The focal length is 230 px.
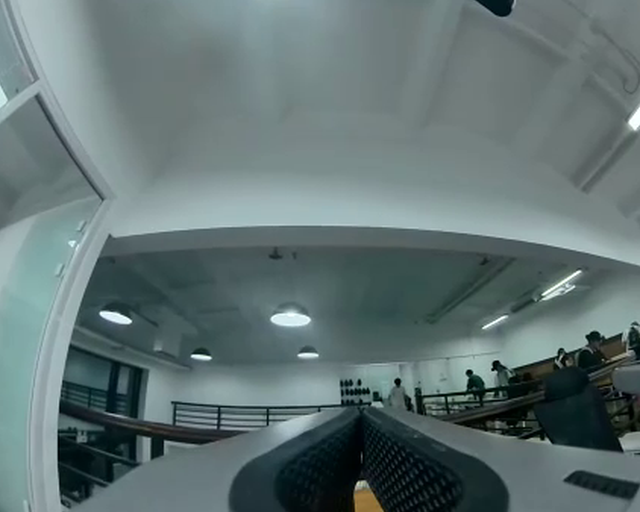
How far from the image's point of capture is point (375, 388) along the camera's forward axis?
19.048 feet

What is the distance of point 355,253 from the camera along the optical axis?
4006 millimetres

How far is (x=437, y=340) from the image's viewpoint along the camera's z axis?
6061mm

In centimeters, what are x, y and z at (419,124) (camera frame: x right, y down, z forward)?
(113.0, -163.3, 248.8)

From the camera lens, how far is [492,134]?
237.8 centimetres

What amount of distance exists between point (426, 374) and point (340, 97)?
7023 mm

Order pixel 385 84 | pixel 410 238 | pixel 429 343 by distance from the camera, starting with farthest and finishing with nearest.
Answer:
pixel 429 343, pixel 385 84, pixel 410 238

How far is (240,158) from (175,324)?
4149 millimetres

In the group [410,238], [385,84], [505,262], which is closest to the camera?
[410,238]

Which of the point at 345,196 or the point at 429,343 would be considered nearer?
the point at 345,196

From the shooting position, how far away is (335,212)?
5.376ft

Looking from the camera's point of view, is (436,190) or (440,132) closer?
(436,190)

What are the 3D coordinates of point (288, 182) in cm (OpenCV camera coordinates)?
(-25.1, -58.5, 184.1)

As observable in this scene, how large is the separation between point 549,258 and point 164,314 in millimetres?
6239

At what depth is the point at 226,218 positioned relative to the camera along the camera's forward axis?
1.613 metres

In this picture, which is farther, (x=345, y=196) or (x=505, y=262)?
(x=505, y=262)

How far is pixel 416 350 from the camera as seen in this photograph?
19.422 ft

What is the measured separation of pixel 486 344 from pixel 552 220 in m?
5.818

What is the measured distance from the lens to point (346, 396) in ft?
18.762

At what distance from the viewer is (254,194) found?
5.772 ft

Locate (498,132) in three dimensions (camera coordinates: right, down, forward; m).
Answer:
(2.215, -1.733, 2.340)

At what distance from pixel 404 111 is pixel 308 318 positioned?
112.45 inches

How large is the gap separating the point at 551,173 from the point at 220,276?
5.918 metres
